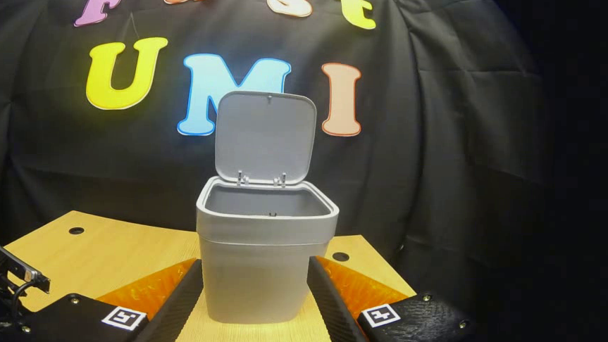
Between the grey garbage bin at (262, 258) and the spot at pixel (349, 116), the one that lies farther from the camera is the spot at pixel (349, 116).
The camera is separated from the spot at pixel (351, 195) by 82.9 cm.
The spot at pixel (253, 283) is at a depth of 27.9 cm.
The grey garbage bin at (262, 258) and the spot at pixel (349, 116) are 64.1 cm apart.
A straight line from the spot at pixel (350, 232) to the spot at pixel (373, 251) would be 19.4 cm long.
Between the spot at pixel (253, 283) and the spot at pixel (351, 195), the distance is 60.6 cm.
Looking at the spot at pixel (373, 251) and the spot at pixel (350, 232), the one further back is the spot at pixel (350, 232).
The distance from the camera to the spot at pixel (350, 156) is 79.4 cm.
